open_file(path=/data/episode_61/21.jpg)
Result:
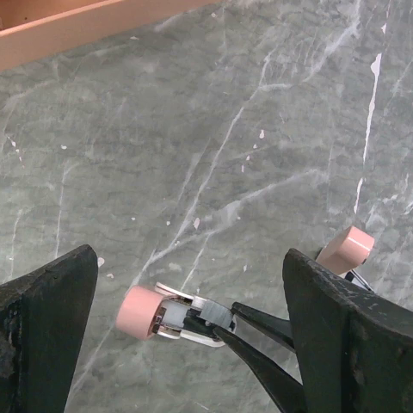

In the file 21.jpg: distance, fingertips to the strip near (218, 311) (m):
0.10
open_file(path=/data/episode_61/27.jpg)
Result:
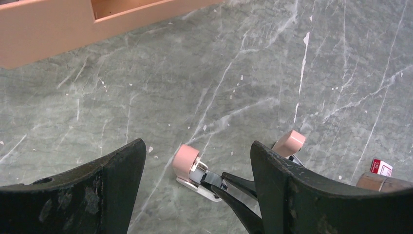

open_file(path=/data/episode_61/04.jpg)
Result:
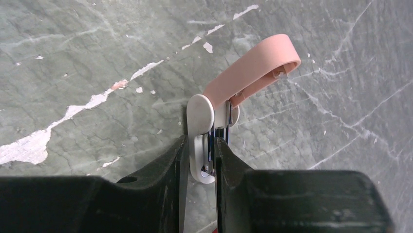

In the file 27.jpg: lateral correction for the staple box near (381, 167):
right
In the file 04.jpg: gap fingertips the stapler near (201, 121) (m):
0.02
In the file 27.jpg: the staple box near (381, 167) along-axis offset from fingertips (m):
0.09
